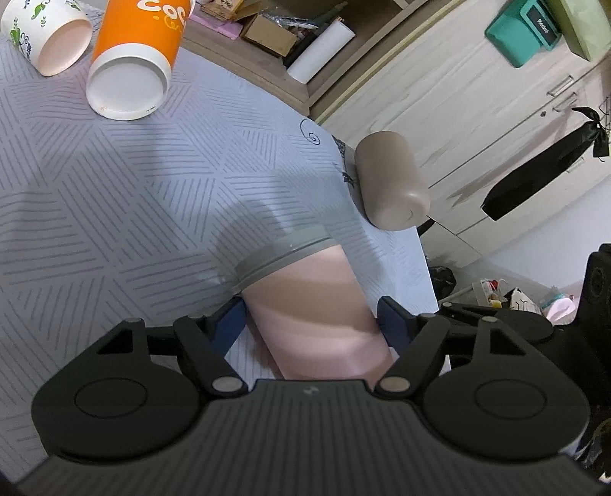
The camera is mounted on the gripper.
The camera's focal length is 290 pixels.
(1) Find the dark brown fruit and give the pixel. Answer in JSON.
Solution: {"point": null}
(2) Compare the depth of point <304, 107> and point <520, 219>. Which is farther? Answer in JSON.
Solution: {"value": "point <520, 219>"}
